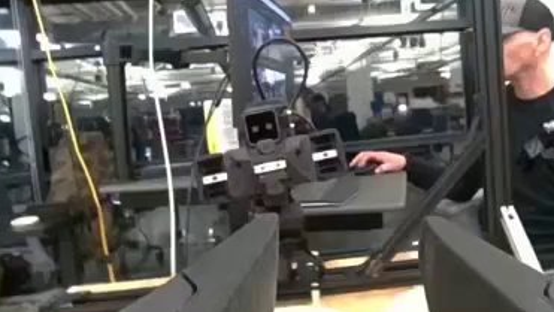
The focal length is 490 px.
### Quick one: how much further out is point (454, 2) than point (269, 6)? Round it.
~2.3 metres

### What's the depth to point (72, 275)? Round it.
~2.2 metres

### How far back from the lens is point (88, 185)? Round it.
~2.5 metres

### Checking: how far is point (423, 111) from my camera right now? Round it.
~3.9 metres

